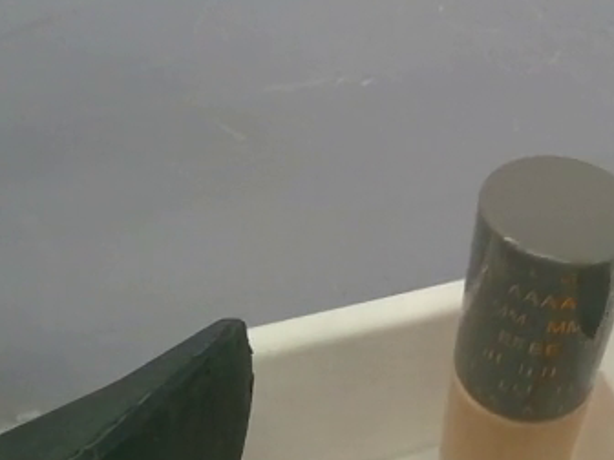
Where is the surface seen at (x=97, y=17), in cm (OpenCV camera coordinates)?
(-9.3, -9.7, 38.7)

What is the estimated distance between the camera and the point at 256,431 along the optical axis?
7.72 inches

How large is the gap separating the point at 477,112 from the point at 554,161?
0.341 m

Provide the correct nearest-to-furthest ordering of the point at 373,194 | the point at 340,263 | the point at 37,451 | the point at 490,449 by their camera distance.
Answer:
the point at 37,451 → the point at 490,449 → the point at 373,194 → the point at 340,263

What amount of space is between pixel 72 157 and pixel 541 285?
34.9cm

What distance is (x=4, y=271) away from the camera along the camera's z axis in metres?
0.475

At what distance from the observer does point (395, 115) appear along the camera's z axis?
1.505ft

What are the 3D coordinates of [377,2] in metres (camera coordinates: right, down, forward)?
(0.037, -0.117, 0.408)

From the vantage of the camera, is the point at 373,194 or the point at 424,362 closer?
the point at 424,362

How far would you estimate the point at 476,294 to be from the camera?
0.140 metres

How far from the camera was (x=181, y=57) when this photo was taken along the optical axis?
16.05 inches

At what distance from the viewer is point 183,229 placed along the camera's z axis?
0.481 meters

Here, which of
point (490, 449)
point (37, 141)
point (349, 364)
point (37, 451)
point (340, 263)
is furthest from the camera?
point (340, 263)

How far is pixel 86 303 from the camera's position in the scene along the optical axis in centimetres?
50.5

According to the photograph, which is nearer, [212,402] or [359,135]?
[212,402]

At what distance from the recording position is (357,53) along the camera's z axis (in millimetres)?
426

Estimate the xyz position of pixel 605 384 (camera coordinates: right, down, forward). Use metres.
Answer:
(0.072, 0.037, 0.181)

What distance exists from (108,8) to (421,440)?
10.29 inches

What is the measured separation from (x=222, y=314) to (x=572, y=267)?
1.412 ft

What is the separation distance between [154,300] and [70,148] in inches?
4.84

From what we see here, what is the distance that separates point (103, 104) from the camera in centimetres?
41.7
